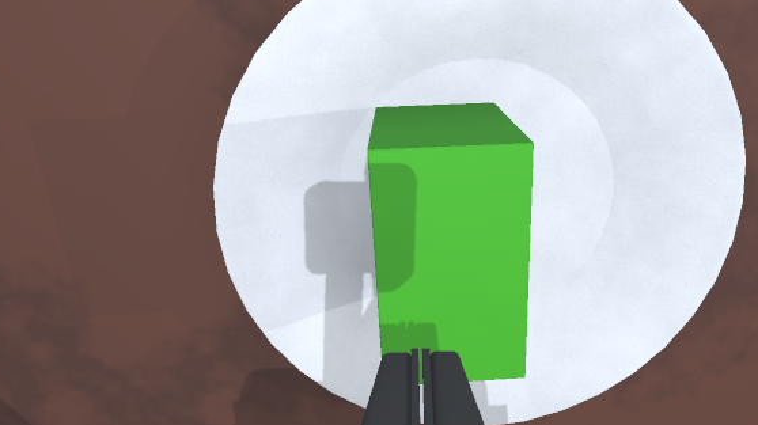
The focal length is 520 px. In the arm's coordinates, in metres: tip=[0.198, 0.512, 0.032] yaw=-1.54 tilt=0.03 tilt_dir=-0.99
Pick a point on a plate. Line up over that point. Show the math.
Plate: pixel (563, 79)
Spot straight below the gripper: (415, 295)
Gap right in the image ≈ 0.061 m
Gap up in the image ≈ 0.055 m
Image right, in the arm's axes = (cos(yaw), sin(yaw)) = (cos(-1.54), sin(-1.54)) = (0.031, -1.000)
Image up, in the arm's axes = (-sin(yaw), cos(yaw)) = (1.000, 0.031)
Move = gap right · image right + gap up · image up = 0.061 · (0.031, -1.000) + 0.055 · (1.000, 0.031) = (0.057, -0.059) m
Goal = tip + move = (0.198, 0.512) + (0.057, -0.059) = (0.255, 0.453) m
Length of the move = √(0.057² + (-0.059)²) = 0.082 m
Lined up before moving (within 0.02 m)? 0.082 ≥ 0.02, so no
